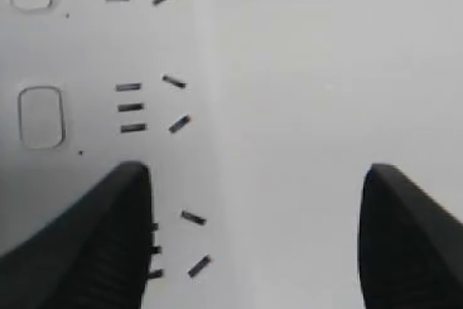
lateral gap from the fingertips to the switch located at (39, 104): left by 0.061 m
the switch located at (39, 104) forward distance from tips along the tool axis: 0.064 m
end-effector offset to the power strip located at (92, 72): left by 0.048 m, then up by 0.007 m, then forward by 0.074 m
